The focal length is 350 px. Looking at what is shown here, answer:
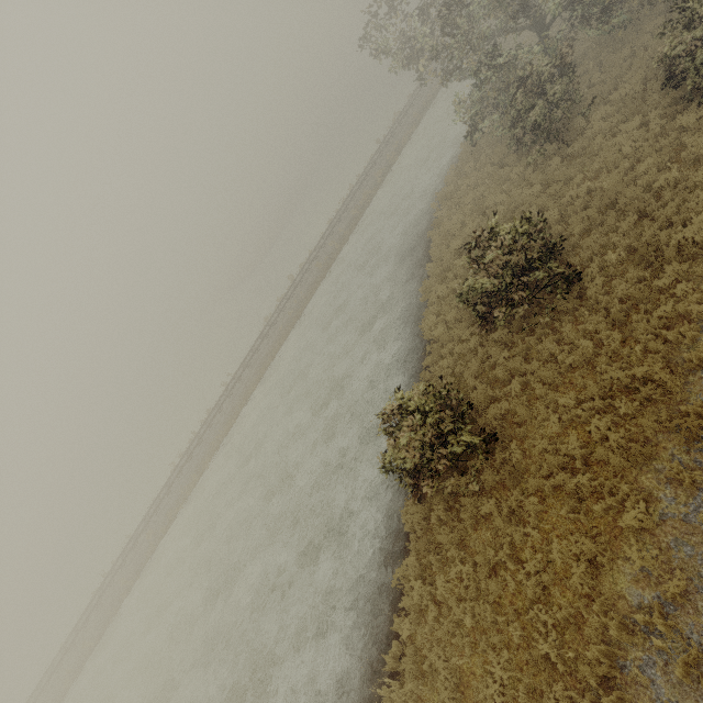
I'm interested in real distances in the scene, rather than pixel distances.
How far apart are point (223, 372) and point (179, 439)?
8415 mm

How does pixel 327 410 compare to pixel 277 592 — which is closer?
pixel 277 592

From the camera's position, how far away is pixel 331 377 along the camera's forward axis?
64.4ft

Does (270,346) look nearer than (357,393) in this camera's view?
No

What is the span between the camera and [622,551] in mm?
6668

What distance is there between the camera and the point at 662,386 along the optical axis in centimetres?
760

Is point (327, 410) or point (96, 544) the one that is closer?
point (327, 410)

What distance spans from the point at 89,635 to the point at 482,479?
30.2 metres

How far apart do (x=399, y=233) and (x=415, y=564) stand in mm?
19292

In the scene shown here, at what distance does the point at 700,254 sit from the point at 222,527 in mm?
22932

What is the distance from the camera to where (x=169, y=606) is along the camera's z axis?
64.4ft

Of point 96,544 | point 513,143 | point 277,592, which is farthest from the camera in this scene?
point 96,544

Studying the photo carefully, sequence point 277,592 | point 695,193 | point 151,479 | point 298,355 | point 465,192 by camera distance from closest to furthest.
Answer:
point 695,193 → point 277,592 → point 465,192 → point 298,355 → point 151,479

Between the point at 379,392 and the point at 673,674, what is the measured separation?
439 inches

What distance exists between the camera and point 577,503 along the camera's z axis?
7586 mm

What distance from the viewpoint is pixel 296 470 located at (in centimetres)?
1723

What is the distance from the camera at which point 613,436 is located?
24.0ft

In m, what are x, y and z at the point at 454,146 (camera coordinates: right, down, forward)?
(7.03, -14.01, 24.05)

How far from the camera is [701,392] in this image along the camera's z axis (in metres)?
6.97

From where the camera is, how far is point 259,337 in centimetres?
3147

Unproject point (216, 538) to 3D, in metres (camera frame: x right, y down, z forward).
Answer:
(-7.51, 10.46, 19.62)
